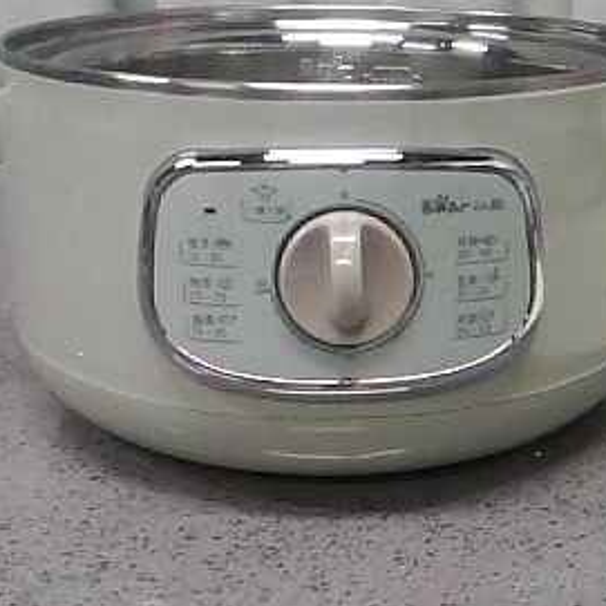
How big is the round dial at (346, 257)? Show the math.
True size ≈ 3.9 cm
Edges: (346, 209), (346, 345)
Size in the image = 345 − 209 = 136 px
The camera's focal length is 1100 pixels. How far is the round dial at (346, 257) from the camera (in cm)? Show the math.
Depth = focal length × true size / size in the image = 1100 × 3.9 / 136 = 31.5 cm
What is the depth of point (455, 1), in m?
0.719
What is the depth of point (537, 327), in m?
0.351
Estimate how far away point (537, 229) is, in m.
0.336
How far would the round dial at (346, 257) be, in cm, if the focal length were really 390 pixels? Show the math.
Depth = focal length × true size / size in the image = 390 × 3.9 / 136 = 11.2 cm
